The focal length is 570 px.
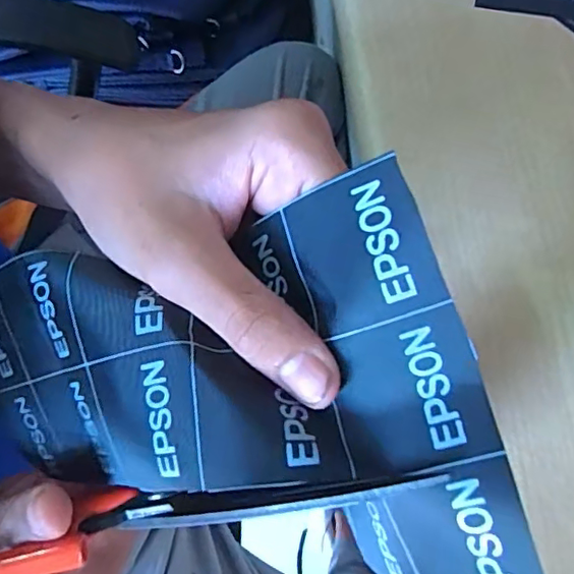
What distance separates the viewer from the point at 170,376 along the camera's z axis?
0.521ft

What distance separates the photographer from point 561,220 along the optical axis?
0.810 feet

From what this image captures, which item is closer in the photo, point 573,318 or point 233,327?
point 233,327

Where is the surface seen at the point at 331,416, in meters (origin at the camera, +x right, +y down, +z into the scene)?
(0.012, 0.035, 0.154)

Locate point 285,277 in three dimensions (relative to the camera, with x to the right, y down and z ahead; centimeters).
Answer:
(0.0, -0.3, 17.0)

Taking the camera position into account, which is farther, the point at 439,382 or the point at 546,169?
the point at 546,169

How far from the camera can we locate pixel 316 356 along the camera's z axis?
153 mm

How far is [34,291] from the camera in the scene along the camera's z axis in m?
0.19

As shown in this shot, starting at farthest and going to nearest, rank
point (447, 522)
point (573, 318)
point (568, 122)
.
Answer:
point (568, 122)
point (573, 318)
point (447, 522)

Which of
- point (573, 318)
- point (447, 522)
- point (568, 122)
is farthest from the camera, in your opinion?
point (568, 122)

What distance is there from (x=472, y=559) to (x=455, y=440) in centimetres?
2.9

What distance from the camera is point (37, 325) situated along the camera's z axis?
0.19 metres

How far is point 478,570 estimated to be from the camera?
140mm

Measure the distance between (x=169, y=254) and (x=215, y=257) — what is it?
1.2 cm

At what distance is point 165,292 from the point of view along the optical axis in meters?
0.17

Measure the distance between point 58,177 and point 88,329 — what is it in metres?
0.05

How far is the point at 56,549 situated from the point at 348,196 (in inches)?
5.47

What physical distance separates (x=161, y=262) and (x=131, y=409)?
0.05 m

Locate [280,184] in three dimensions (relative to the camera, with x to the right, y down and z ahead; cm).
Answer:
(-0.2, -2.9, 16.2)

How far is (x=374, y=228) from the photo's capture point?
0.486 ft

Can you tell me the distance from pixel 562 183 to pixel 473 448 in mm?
158

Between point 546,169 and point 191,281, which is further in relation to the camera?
point 546,169

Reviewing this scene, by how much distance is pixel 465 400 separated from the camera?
0.480ft
